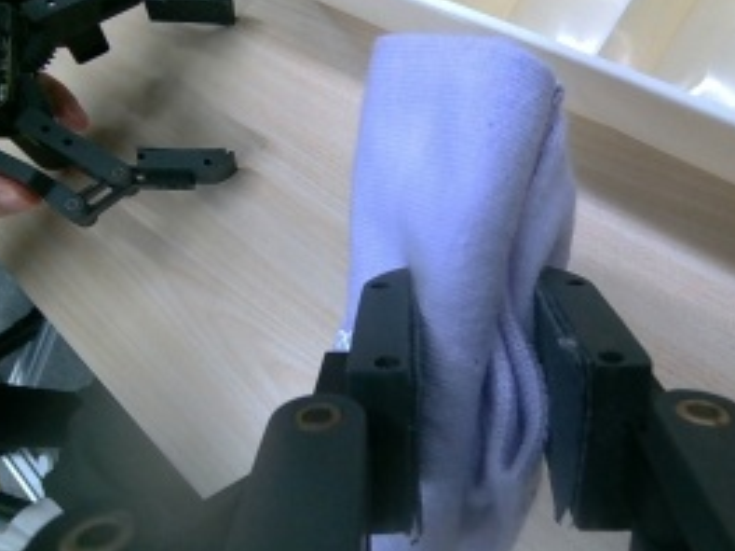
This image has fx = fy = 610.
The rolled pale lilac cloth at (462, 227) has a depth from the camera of 3.5 in.
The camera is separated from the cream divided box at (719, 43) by 7.0 in.
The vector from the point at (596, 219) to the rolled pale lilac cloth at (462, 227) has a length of 4.8 in.
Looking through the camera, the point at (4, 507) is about 44.7 in away.
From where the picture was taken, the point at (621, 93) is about 5.2 in away.
